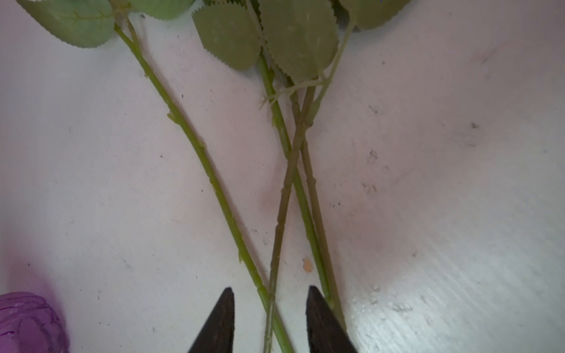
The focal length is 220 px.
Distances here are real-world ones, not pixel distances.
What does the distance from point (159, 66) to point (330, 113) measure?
0.123 meters

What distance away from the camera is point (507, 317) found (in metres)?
0.101

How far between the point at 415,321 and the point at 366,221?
0.048m

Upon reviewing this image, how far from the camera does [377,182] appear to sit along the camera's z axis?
0.367 ft

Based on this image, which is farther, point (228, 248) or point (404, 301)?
point (228, 248)

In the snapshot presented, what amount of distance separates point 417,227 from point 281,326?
8.9 centimetres

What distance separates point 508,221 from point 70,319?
0.321m

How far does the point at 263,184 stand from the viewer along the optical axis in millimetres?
129

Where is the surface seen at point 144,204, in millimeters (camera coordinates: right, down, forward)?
(-104, 19, 156)

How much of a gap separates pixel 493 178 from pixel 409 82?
0.169ft

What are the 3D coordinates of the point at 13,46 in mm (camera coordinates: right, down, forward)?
(-275, -125, 201)

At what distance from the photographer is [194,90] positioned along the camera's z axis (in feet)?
0.459

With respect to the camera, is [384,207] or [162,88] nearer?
[384,207]

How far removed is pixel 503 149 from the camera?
0.323ft

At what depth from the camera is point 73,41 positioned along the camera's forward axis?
13.8cm

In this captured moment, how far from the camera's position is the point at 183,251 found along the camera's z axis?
0.486ft

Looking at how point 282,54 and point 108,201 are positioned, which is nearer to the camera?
point 282,54

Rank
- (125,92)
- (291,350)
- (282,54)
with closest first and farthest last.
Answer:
(282,54)
(291,350)
(125,92)

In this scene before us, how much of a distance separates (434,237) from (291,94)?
0.311 ft

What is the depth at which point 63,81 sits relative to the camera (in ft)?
0.587

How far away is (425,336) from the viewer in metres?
0.109

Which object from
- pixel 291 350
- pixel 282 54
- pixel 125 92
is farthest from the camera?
pixel 125 92

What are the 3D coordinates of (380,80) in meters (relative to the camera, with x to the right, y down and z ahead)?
(0.047, -0.044, 0.109)
